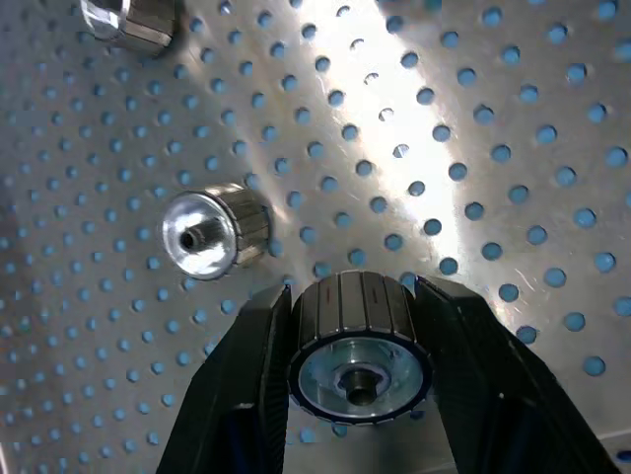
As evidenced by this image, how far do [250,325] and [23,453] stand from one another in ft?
0.76

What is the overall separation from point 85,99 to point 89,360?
13.4 centimetres

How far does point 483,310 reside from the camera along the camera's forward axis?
77 mm

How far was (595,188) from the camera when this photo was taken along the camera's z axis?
127mm

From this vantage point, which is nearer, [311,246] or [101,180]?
[311,246]

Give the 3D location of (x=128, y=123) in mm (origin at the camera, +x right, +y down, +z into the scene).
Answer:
(-90, -57, 184)

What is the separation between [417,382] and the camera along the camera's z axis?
0.10 meters

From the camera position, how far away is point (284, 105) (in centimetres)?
15.8

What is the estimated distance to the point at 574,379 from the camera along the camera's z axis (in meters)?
0.13

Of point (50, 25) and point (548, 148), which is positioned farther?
point (50, 25)

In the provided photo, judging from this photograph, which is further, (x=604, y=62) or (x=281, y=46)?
(x=281, y=46)

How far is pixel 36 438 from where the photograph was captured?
21.6 cm

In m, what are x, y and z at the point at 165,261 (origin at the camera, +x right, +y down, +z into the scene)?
(-0.071, 0.009, 0.182)

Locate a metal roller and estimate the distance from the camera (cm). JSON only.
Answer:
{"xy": [360, 341], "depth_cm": 8.8}

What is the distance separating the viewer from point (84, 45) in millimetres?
191

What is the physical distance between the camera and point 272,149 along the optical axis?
0.16m

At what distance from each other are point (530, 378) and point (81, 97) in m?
0.22
